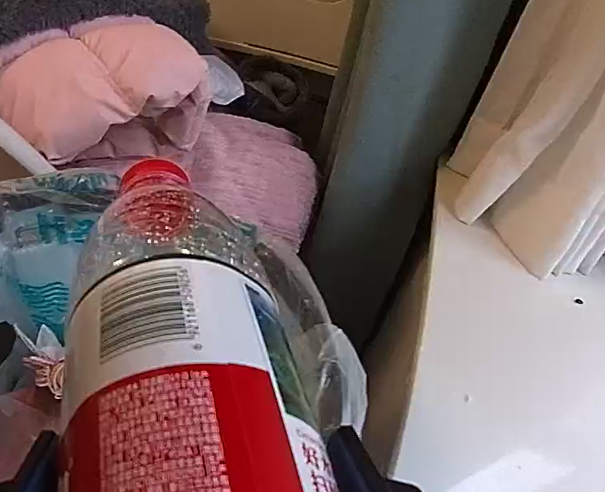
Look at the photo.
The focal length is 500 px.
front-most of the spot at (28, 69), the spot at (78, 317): the spot at (78, 317)
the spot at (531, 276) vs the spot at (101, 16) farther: the spot at (531, 276)
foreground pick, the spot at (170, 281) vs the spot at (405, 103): the spot at (170, 281)
